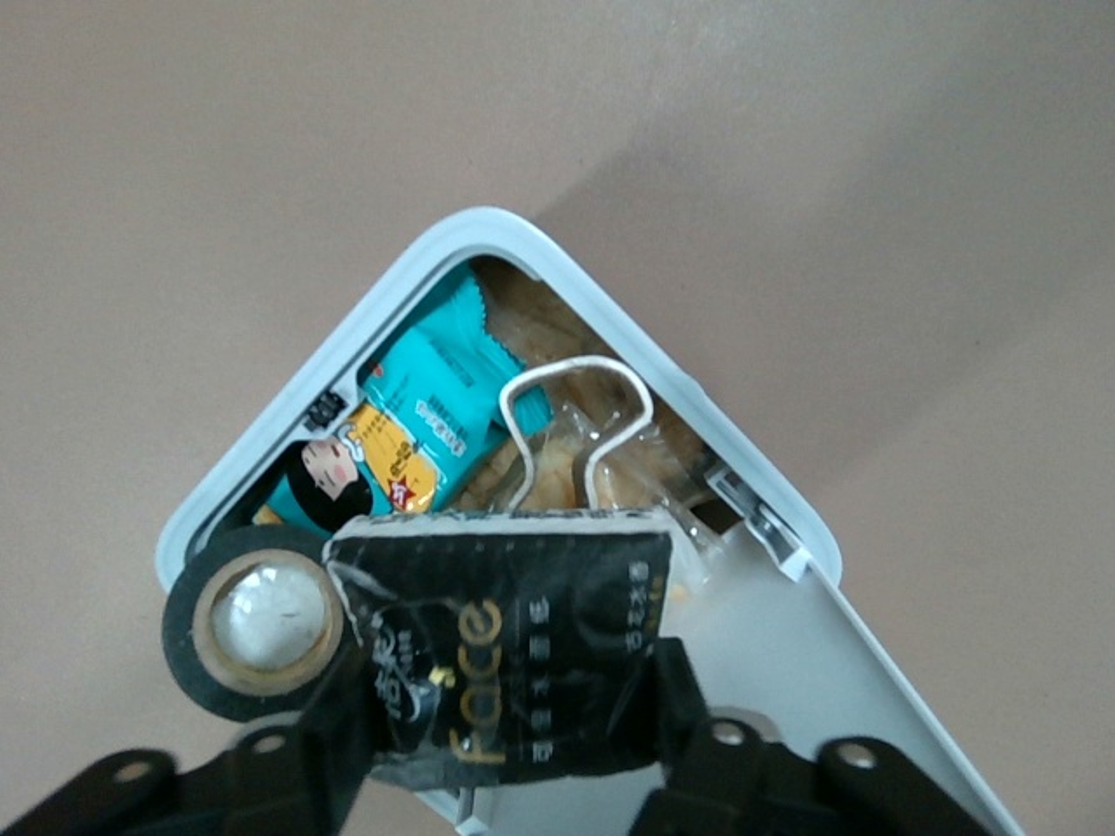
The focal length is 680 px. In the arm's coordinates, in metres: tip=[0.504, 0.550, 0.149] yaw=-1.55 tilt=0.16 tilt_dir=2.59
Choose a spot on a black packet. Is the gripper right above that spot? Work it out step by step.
Black packet: at (507, 652)
Spot straight below the gripper: (517, 666)
Offset right in the image: about 0.002 m
Offset up in the image: about 0.022 m
Image right, in the arm's axes = (cos(yaw), sin(yaw)) = (cos(-1.55), sin(-1.55)) = (0.021, -1.000)
Image up, in the arm's axes = (-sin(yaw), cos(yaw)) = (1.000, 0.021)
Move = offset right * image right + offset up * image up = 0.002 * (0.021, -1.000) + 0.022 * (1.000, 0.021) = (0.022, -0.002) m
New position = tip + move = (0.504, 0.550) + (0.022, -0.002) = (0.526, 0.548) m
Distance to move = sqrt(0.022^2 + (-0.002)^2) = 0.022 m
Lined up (within 0.02 m)? 0.022 >= 0.02, so no
